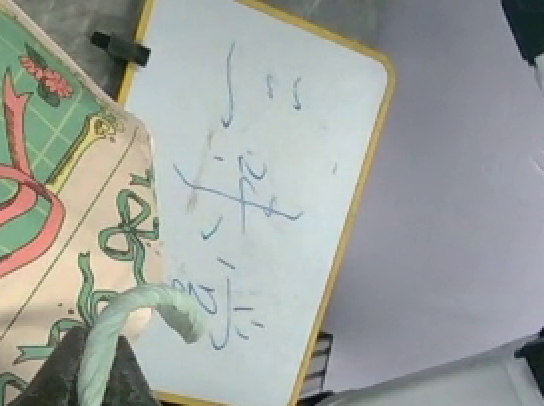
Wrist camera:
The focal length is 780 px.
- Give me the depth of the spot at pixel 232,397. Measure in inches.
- 23.6 in.
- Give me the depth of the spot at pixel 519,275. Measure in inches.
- 35.7 in.
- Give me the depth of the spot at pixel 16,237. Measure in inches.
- 8.6 in.
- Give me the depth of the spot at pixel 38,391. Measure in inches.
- 4.1 in.
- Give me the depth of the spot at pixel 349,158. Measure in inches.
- 24.7 in.
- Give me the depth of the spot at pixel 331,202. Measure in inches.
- 24.6 in.
